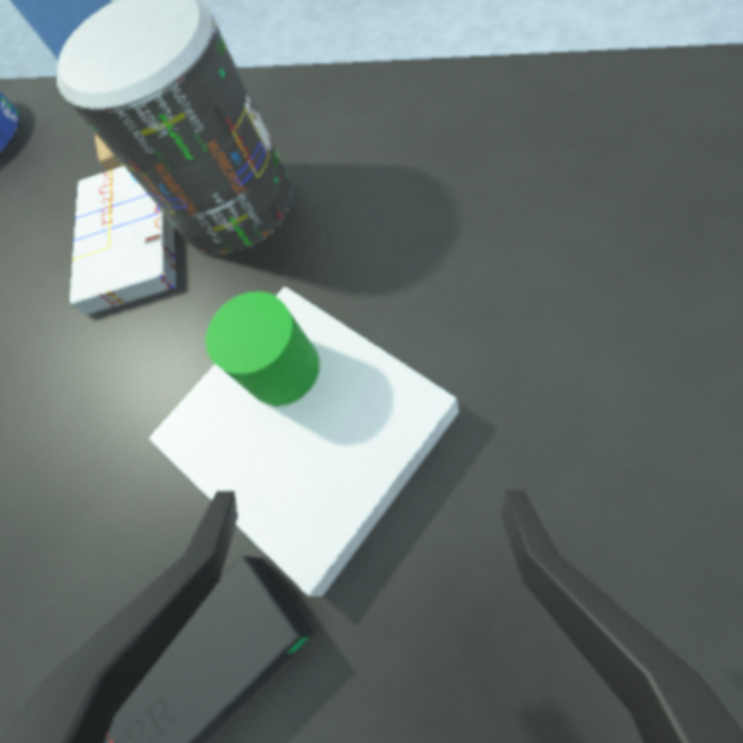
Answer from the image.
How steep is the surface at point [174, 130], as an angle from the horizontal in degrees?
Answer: 90°.
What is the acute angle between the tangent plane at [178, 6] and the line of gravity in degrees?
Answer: 90°.
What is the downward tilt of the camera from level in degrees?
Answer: 65°.
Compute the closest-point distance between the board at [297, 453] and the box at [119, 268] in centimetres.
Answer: 7.1 cm.
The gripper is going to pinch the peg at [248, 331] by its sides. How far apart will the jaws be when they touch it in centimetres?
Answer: 3.7 cm.
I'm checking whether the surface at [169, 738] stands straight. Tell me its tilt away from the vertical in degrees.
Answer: 90°.
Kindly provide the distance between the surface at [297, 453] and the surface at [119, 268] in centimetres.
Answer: 16.4 cm.
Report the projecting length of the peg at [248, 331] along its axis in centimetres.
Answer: 3.9 cm.
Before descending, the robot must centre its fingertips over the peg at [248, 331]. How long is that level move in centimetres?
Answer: 9.1 cm.
